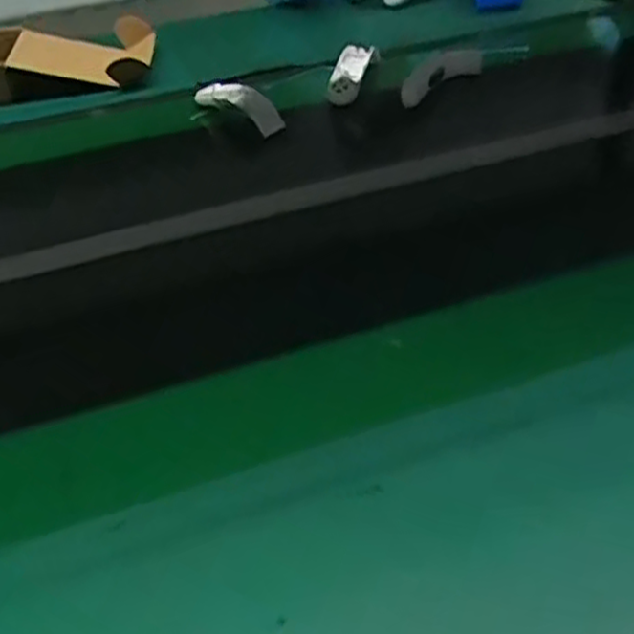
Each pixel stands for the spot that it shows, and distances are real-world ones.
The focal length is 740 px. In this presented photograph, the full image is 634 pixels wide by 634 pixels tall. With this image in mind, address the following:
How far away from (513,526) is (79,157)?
3.682 feet

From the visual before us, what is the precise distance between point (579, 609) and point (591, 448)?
14.3 centimetres

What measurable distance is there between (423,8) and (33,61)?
0.754 meters

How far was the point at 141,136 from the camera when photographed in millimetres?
1297

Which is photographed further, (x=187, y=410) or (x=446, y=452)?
(x=187, y=410)

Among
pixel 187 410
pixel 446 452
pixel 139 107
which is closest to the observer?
pixel 446 452

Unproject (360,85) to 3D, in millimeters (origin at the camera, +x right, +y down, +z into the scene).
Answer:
(70, -377, 1197)

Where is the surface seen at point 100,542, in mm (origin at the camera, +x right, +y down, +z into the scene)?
(-180, 188, 613)

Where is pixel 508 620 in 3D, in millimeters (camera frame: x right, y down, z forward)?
(148, 234, 571)

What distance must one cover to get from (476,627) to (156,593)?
10.11 inches

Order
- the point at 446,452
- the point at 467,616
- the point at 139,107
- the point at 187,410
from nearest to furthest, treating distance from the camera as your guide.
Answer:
the point at 467,616
the point at 446,452
the point at 187,410
the point at 139,107

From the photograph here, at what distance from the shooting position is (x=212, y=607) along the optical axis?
23.61 inches

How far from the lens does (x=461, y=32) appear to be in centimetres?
147.3

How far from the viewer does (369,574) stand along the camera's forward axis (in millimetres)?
592

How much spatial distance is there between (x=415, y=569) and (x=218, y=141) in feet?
2.785

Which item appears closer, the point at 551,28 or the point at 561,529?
the point at 561,529

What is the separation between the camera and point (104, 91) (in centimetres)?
127.6

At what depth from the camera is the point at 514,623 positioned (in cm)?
57.0

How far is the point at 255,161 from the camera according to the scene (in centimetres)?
124.1

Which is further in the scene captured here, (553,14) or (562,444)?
(553,14)

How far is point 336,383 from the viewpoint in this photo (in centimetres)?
78.8

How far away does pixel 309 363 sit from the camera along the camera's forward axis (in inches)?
30.28

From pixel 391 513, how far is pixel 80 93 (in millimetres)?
994
